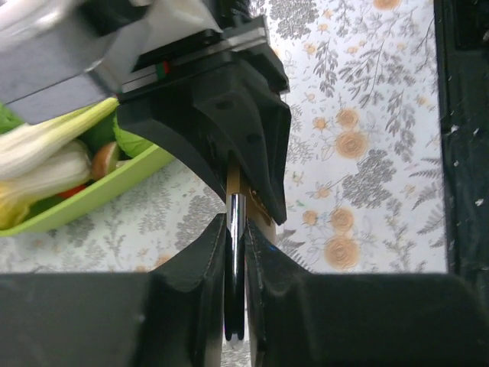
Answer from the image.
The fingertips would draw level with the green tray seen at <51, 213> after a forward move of 14.6 centimeters.
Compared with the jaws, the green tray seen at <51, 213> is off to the left.
